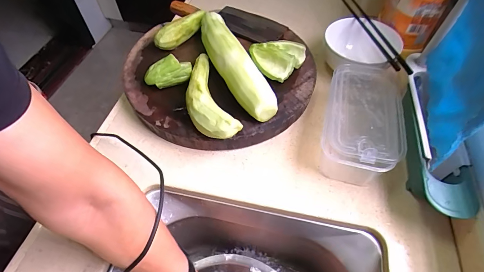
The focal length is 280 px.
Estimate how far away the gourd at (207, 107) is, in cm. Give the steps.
Edge pixels: (195, 60), (234, 135)
Physical span: about 14.4 cm
Span in the image = sqrt((234 - 195)^2 + (135 - 60)^2) = 85 px
Depth = focal length * physical span / span in the image = 280 * 14.4 / 85 = 47.4 cm
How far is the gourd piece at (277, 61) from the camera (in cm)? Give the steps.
Edge pixels: (249, 53), (305, 53)
Physical span: about 10.9 cm
Span in the image = 305 - 249 = 56 px
Depth = focal length * physical span / span in the image = 280 * 10.9 / 56 = 54.5 cm
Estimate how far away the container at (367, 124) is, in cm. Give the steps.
Edge pixels: (362, 65), (362, 185)
Physical span: about 20.2 cm
Span in the image = 185 - 65 = 120 px
Depth = focal length * physical span / span in the image = 280 * 20.2 / 120 = 47.1 cm
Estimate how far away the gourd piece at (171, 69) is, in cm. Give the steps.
Edge pixels: (148, 85), (189, 61)
Physical span: about 8.6 cm
Span in the image = sqrt((189 - 148)^2 + (85 - 61)^2) = 48 px
Depth = focal length * physical span / span in the image = 280 * 8.6 / 48 = 50.2 cm
